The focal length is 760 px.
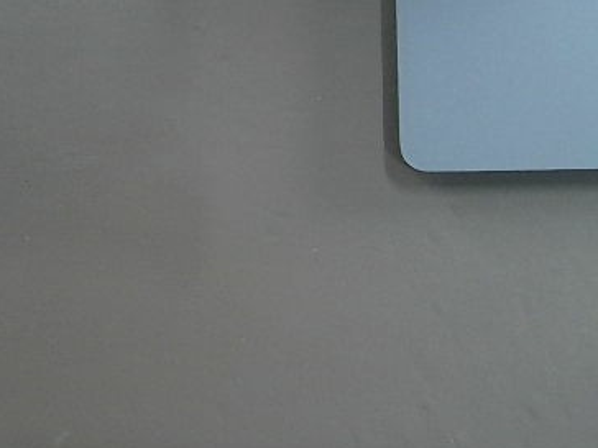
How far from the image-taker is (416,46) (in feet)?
0.984

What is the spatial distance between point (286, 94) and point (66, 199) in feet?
0.324

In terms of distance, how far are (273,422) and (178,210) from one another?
0.304 ft

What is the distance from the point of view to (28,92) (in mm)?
304

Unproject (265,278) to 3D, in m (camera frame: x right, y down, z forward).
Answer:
(-0.014, 0.022, 0.307)

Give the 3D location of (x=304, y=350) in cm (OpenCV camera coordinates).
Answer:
(0.2, 5.0, 30.8)

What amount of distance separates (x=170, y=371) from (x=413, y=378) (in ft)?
0.317

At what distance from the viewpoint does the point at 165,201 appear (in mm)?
306

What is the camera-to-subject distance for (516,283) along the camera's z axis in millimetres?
308

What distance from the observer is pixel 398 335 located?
1.011ft

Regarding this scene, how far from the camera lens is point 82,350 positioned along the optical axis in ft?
1.006

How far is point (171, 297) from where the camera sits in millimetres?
307

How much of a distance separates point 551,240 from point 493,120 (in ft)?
0.173

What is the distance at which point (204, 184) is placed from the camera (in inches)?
12.04

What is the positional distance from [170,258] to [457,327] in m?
0.117

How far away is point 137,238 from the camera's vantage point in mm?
306

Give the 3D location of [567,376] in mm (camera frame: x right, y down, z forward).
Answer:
(105, 60, 309)

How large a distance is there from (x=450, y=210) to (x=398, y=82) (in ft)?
0.180
